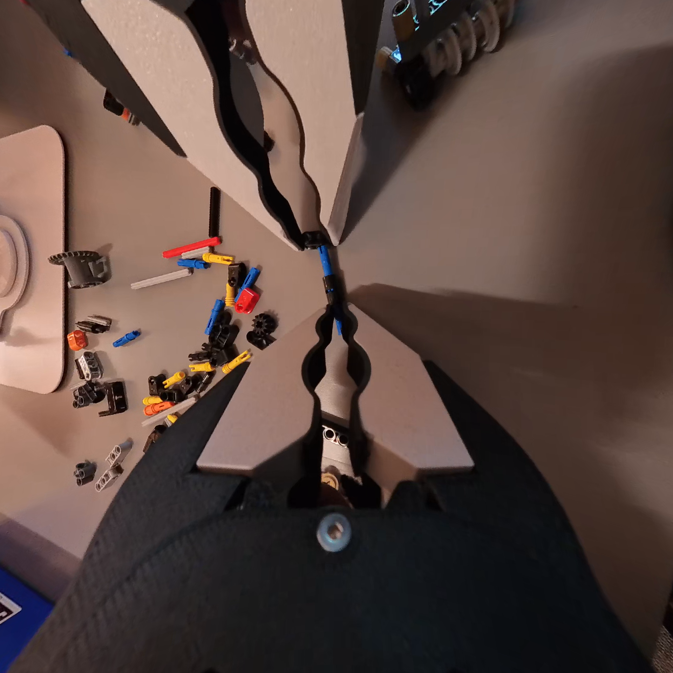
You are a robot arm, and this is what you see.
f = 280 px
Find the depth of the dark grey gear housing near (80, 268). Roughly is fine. Its depth is about 8 in.
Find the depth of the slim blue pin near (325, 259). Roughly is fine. Its depth is about 6 in.
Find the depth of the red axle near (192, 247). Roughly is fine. Its depth is about 7 in.
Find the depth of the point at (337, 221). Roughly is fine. Its depth is about 5 in.
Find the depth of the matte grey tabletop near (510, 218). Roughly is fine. Its depth is about 5 in.
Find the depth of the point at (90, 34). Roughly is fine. Its depth is about 3 in.
